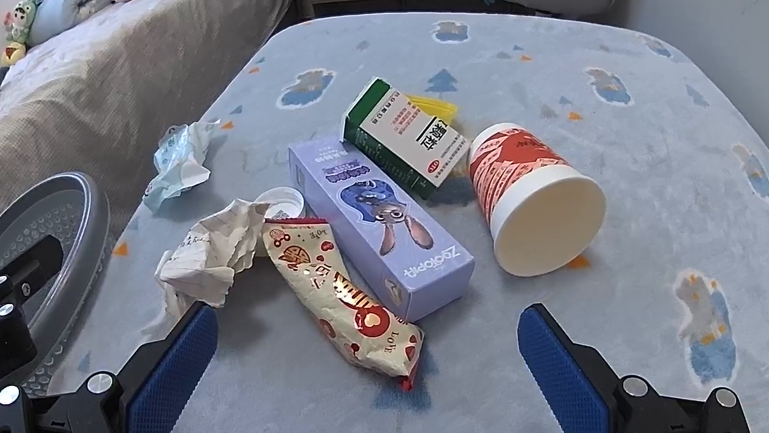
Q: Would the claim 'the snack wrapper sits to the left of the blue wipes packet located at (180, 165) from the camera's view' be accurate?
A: No
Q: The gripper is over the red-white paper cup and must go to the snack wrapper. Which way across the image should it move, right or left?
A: Left
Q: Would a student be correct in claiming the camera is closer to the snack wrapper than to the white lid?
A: Yes
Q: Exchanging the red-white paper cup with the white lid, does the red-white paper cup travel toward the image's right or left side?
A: Left
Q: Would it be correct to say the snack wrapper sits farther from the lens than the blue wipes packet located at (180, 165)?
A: No
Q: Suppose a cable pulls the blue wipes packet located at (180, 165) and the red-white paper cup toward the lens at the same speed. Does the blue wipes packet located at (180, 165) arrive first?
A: No
